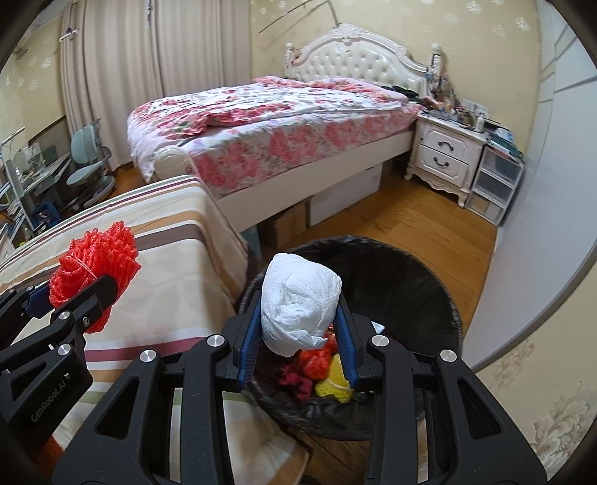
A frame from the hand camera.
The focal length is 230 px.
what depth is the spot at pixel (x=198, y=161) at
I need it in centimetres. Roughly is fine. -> 57
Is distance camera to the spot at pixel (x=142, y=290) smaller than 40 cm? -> Yes.
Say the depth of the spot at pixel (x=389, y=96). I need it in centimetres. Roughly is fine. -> 118
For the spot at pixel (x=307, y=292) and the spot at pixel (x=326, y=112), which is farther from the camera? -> spot at pixel (x=326, y=112)
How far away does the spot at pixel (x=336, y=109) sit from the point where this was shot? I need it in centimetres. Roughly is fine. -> 88
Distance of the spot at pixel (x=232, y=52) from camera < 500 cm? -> Yes.
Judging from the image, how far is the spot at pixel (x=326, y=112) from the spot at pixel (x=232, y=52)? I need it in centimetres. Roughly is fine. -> 250
